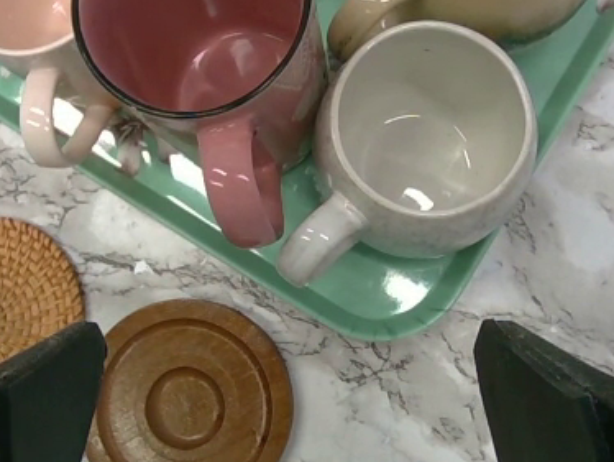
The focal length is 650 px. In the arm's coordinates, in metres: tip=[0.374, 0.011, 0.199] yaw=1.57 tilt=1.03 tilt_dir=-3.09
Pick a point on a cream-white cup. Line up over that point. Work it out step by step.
Cream-white cup: pixel (424, 142)
Going straight down, the gripper lands at: (331, 340)
Error right in the picture ≈ 0.049 m
Error up in the picture ≈ 0.098 m
Picture right, in the arm's axes = (cos(yaw), sin(yaw)) = (cos(1.57), sin(1.57)) = (0.001, 1.000)
Picture up, in the arm's axes = (-sin(yaw), cos(yaw)) = (-1.000, 0.001)
Move = error right · picture right + error up · picture up = 0.049 · (0.001, 1.000) + 0.098 · (-1.000, 0.001) = (-0.098, 0.049) m
Target = tip + move = (0.374, 0.011) + (-0.098, 0.049) = (0.276, 0.060) m
Length of the move = √((-0.098)² + 0.049²) = 0.110 m
Lined up before the move (within 0.02 m)? 0.110 ≥ 0.02, so no
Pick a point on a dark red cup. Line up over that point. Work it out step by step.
Dark red cup: pixel (201, 28)
Going straight down, the gripper lands at: (331, 340)
Error right in the picture ≈ -0.058 m
Error up in the picture ≈ 0.149 m
Picture right, in the arm's axes = (cos(yaw), sin(yaw)) = (cos(1.57), sin(1.57)) = (0.001, 1.000)
Picture up, in the arm's axes = (-sin(yaw), cos(yaw)) = (-1.000, 0.001)
Move = error right · picture right + error up · picture up = -0.058 · (0.001, 1.000) + 0.149 · (-1.000, 0.001) = (-0.149, -0.058) m
Target = tip + move = (0.374, 0.011) + (-0.149, -0.058) = (0.225, -0.047) m
Length of the move = √((-0.149)² + (-0.058)²) = 0.160 m
Lined up before the move (within 0.02 m)? 0.160 ≥ 0.02, so no
